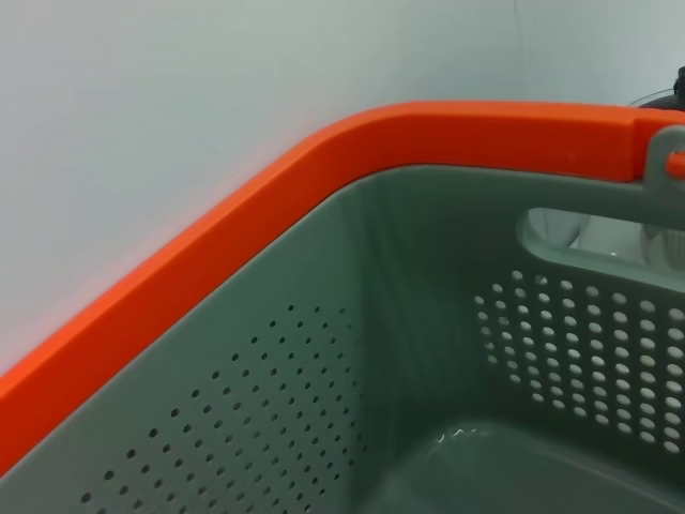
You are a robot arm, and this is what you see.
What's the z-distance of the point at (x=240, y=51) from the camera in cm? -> About 22.7 centimetres
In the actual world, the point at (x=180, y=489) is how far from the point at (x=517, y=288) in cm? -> About 15.7 centimetres
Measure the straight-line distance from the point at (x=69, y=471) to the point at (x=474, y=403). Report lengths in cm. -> About 20.3 centimetres
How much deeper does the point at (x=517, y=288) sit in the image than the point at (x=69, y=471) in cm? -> About 5.5 centimetres
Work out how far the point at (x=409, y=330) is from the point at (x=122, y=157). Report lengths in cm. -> About 15.7 centimetres
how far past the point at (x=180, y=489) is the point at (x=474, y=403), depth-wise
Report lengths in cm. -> About 8.8 centimetres
